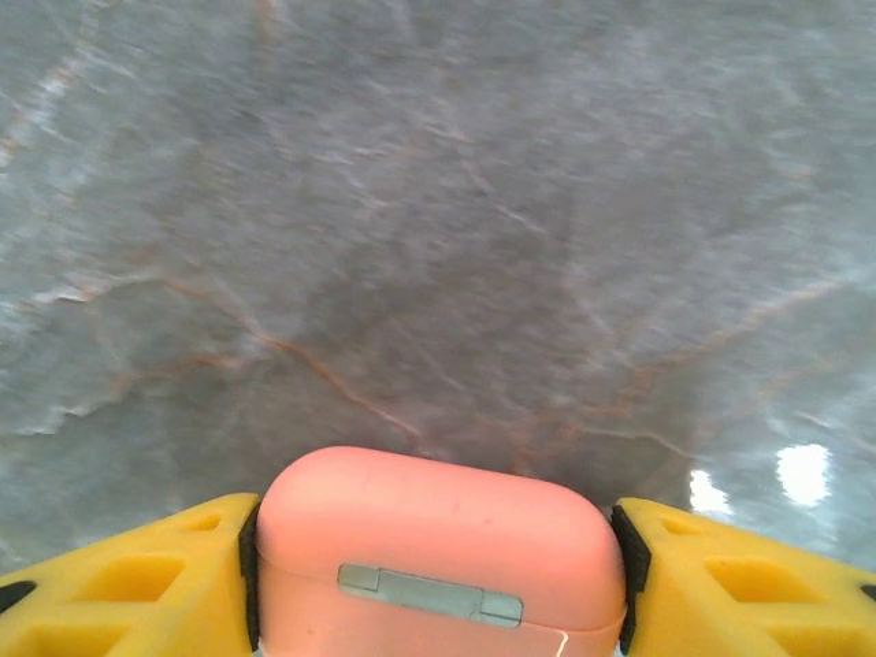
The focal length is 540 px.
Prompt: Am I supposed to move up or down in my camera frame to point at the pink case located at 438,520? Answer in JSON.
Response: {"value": "up"}

